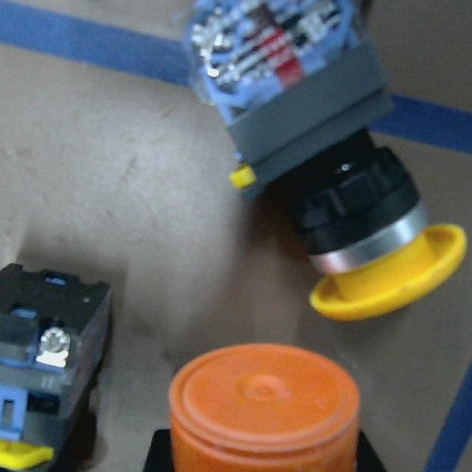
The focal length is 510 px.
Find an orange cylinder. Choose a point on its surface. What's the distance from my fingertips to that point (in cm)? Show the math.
Where the fingertips would meet: at (263, 453), depth ≈ 16.0 cm
Orange cylinder: at (267, 413), depth ≈ 12.0 cm
Ahead = object depth - fingertip depth = 12.0 - 16.0 = -4.0 cm
Right of the fingertips ≈ -0.2 cm
Down from the fingertips ≈ -2.4 cm
Total distance = √(ahead² + right² + down²) = √((-4.0)² + (-0.2)² + (-2.4)²) = 4.7 cm
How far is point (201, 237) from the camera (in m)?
0.145
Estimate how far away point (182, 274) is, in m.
0.149
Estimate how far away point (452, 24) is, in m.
0.125
